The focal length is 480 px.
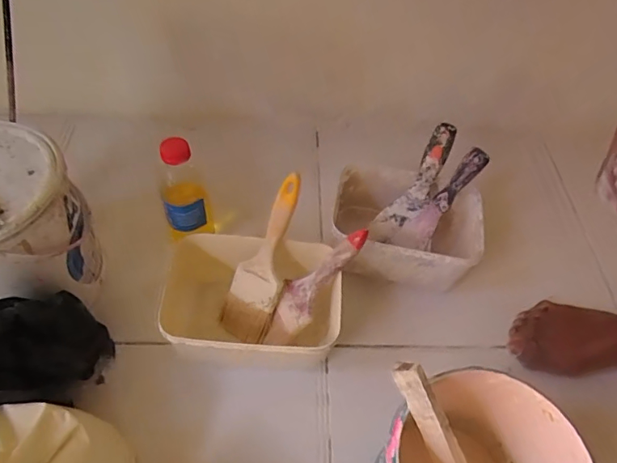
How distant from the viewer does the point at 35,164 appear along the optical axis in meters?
0.478

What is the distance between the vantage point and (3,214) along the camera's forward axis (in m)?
0.435

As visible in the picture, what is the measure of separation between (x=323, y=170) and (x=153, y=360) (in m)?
0.401

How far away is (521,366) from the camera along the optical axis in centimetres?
59.1

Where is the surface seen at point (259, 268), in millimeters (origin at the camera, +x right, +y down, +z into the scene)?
(-59, 44, 570)

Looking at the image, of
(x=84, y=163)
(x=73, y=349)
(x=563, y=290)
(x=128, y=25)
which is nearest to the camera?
(x=73, y=349)

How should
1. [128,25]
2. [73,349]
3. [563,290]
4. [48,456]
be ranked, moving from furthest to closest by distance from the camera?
[563,290] > [128,25] > [73,349] > [48,456]

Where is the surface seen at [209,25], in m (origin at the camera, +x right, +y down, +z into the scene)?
(-0.128, -0.267, 0.621)

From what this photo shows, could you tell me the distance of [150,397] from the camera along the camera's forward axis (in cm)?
54.2

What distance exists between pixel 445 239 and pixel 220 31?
436 mm

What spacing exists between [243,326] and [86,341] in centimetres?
17.6

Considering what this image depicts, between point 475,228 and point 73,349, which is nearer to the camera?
point 73,349

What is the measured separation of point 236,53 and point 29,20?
0.850ft

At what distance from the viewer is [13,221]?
42.3cm

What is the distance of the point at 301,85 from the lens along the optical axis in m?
0.772

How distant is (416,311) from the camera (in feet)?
2.065

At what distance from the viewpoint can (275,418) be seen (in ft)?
1.812

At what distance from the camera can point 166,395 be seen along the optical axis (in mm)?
545

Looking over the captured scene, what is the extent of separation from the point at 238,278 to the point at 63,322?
195 mm

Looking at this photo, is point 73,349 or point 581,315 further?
point 581,315

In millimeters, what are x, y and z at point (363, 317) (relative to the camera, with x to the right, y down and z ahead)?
(71, 111, 616)

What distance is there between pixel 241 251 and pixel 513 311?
0.384 m

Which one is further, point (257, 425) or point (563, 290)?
point (563, 290)
